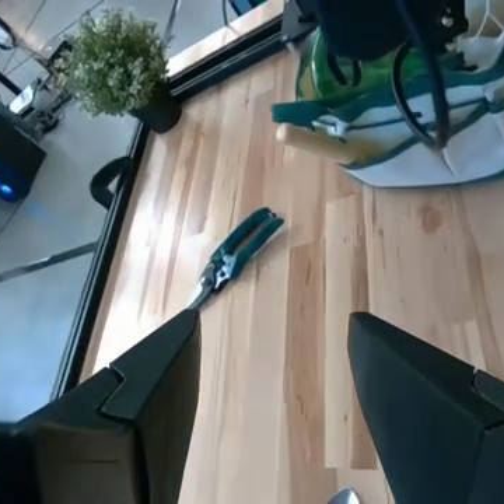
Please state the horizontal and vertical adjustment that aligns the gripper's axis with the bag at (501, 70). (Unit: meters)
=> Right by 0.182 metres; up by 0.070 metres
